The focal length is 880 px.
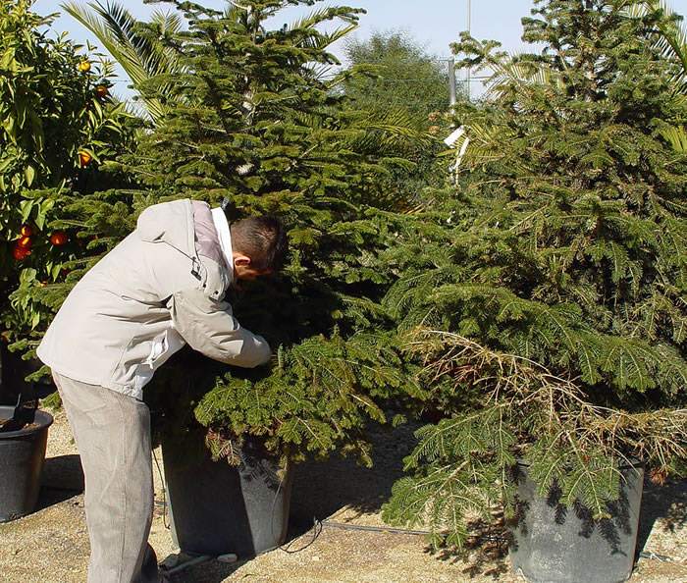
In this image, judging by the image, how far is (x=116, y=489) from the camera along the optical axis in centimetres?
364

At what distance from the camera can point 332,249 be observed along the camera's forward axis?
15.4 feet

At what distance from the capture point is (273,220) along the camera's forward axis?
12.0 feet

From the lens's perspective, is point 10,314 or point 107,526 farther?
point 10,314

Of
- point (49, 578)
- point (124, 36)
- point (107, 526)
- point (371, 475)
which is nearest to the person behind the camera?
point (107, 526)

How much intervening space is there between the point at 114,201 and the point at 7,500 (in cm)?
183

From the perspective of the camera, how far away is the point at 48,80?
5438 millimetres

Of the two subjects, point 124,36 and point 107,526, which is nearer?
point 107,526

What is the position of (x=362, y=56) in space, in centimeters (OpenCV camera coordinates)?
(55, -672, 2520)

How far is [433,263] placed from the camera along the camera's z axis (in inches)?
173

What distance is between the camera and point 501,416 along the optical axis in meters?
4.09

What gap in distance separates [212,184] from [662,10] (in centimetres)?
247

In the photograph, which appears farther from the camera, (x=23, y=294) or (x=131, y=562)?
(x=23, y=294)

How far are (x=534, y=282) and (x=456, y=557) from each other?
4.84 ft

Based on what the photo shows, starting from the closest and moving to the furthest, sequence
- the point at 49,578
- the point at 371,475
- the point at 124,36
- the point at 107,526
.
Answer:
the point at 107,526 < the point at 49,578 < the point at 371,475 < the point at 124,36

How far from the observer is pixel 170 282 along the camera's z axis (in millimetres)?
3486

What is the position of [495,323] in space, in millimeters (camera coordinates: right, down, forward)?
(702, 148, 4082)

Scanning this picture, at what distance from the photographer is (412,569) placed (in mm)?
4441

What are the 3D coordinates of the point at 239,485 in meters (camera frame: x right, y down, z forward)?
(-0.52, 0.97, 4.42)

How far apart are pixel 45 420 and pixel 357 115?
259cm

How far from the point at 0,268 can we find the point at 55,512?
1704 millimetres

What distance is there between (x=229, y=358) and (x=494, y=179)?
73.9 inches

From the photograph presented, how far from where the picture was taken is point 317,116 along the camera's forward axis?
481cm
